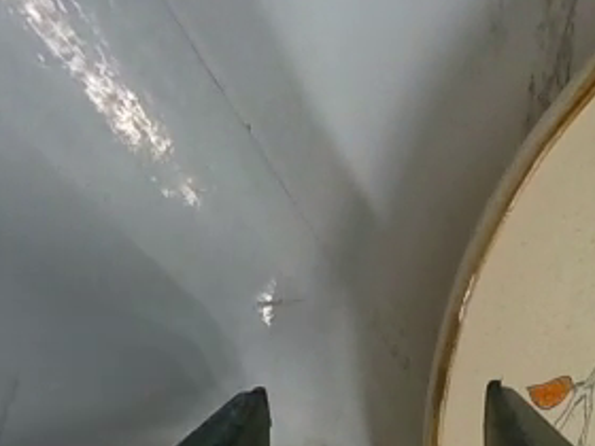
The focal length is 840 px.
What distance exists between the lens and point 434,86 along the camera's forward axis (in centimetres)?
16.2

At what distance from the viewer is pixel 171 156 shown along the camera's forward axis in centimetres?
13.3

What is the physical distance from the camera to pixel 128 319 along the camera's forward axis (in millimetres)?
138

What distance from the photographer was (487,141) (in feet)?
0.58

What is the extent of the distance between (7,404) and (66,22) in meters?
0.06

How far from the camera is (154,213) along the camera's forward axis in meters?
0.14

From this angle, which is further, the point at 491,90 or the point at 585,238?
the point at 585,238

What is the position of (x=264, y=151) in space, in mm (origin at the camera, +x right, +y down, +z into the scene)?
(-5, -12, 144)

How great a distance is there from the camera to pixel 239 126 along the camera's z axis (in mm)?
139

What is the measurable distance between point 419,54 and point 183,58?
0.05 metres

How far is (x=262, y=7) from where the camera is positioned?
13.5 cm

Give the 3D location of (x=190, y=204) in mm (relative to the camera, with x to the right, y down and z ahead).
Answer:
(-17, -3, 138)

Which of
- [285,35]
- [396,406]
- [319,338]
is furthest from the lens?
[396,406]

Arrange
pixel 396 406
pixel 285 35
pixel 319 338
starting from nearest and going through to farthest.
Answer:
pixel 285 35, pixel 319 338, pixel 396 406

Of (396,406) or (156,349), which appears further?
(396,406)

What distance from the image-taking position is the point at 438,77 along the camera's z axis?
16.2cm

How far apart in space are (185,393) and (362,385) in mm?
44

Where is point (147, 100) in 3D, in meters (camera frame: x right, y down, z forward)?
(-0.022, -0.018, 0.128)

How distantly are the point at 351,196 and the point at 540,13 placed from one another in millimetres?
58

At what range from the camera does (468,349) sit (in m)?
0.17

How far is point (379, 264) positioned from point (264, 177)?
0.118ft

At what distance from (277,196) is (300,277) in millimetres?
18

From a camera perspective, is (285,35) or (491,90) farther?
(491,90)
